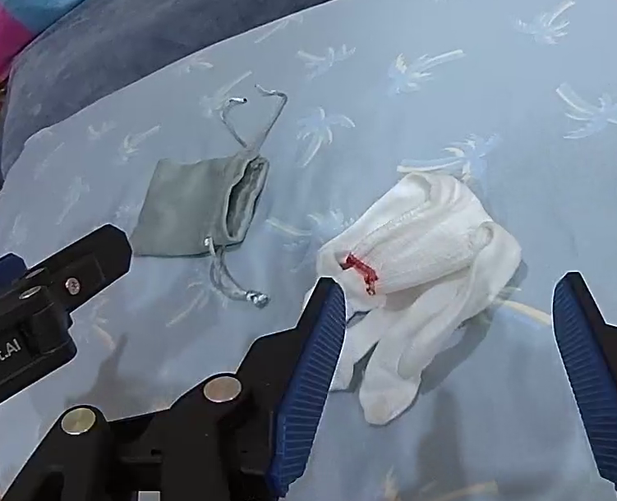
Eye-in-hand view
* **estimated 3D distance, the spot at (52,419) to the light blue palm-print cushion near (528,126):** 13.7 in
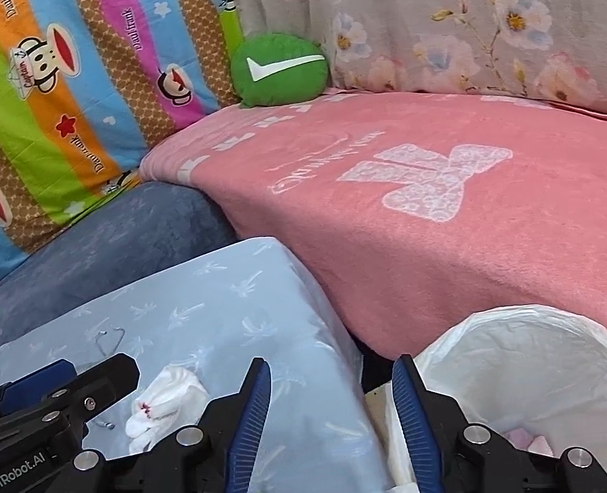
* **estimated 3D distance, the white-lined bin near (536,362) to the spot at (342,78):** 44.3 in
